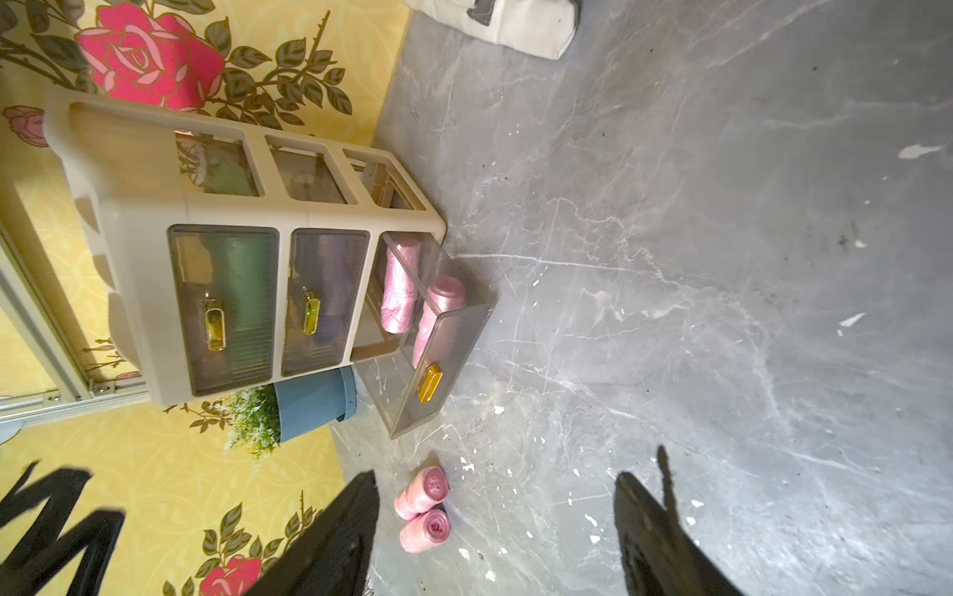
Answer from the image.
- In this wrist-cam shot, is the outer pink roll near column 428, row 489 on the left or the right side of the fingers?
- Easy: left.
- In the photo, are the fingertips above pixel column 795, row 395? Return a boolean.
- False.
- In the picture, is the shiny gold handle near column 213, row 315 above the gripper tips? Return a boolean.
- True.
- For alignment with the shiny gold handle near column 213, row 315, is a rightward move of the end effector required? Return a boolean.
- False
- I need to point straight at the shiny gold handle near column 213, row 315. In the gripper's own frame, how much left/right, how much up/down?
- Shift 9.1 in to the left and 1.9 in down.
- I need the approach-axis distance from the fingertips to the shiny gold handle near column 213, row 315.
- About 7.1 in, forward only.
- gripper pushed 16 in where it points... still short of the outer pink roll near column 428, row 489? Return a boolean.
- False
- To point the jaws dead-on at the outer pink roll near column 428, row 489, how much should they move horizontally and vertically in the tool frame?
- Aligning the claw with the outer pink roll near column 428, row 489 in gripper coordinates takes 2.8 in to the left and 11.5 in down.
